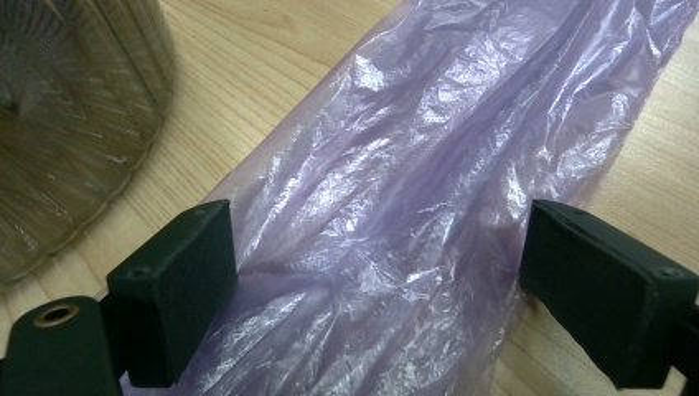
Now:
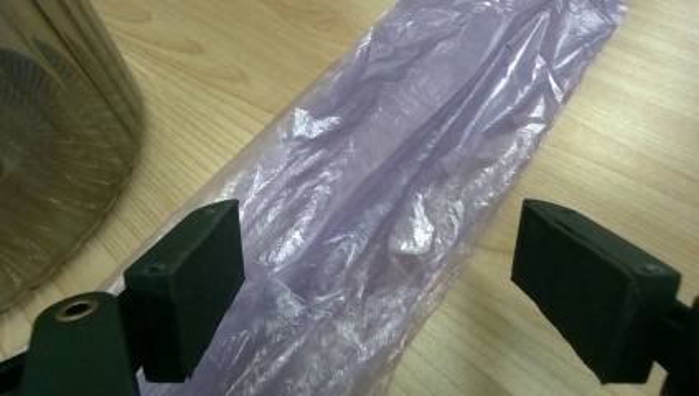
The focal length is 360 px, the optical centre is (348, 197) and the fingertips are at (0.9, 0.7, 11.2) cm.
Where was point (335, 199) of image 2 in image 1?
[410, 162]
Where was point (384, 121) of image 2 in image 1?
[461, 76]
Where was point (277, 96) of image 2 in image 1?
[329, 45]
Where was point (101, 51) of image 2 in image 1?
out of view
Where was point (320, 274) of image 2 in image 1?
[412, 248]
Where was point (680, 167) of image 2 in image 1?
out of view
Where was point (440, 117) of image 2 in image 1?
[531, 73]
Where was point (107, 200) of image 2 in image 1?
[138, 154]
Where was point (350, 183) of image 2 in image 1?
[426, 145]
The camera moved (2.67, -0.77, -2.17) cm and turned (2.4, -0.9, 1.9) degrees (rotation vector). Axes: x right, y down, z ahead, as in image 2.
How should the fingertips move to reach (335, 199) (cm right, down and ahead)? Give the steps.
Same point in image 1: (410, 162)
Lens distortion: small
With the camera's turn undone = (410, 162) rotated by (-2.4, 0.9, -1.9) degrees = (415, 175)
Disparity in x = 415 - 335 = 80 px
Pixels from centre = 415 - 348 = 67 px
Depth = (focal length · move right - pixels from centre · move ahead) / disparity = (360 · 2.67 - 67 · (-2.17)) / 80 = (961.2 - (-145.39)) / 80 = 1106.59 / 80 = 13.8 cm
Right of the camera = (x - centre x) · depth / focal length = (335 - 348) · 13.8 / 360 = -0.5 cm
Down from the camera = (y - centre y) · depth / focal length = (199 - 197) · 13.8 / 360 = 0.1 cm
Offset = (right, down, depth) - fingertips = (-0.5, 0.1, 13.8) - (0.9, 0.7, 11.2) = (-1.4, -0.6, 2.6) cm
Between the fingers? no
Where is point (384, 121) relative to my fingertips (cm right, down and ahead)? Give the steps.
Same point in image 1: (461, 76)
Lens distortion: small
With the camera's turn undone = (461, 76) rotated by (-2.4, 0.9, -1.9) degrees = (462, 88)
Disparity in x = 462 - 384 = 78 px
Pixels from centre = 462 - 348 = 114 px
Depth = (focal length · move right - pixels from centre · move ahead) / disparity = (360 · 2.67 - 114 · (-2.17)) / 78 = (961.2 - (-247.38)) / 78 = 1208.58 / 78 = 15.5 cm
Right of the camera = (x - centre x) · depth / focal length = (384 - 348) · 15.5 / 360 = 1.6 cm
Down from the camera = (y - centre y) · depth / focal length = (121 - 197) · 15.5 / 360 = -3.3 cm
Offset = (right, down, depth) - fingertips = (1.6, -3.3, 15.5) - (0.9, 0.7, 11.2) = (0.7, -4.0, 4.3) cm
Between the fingers? no
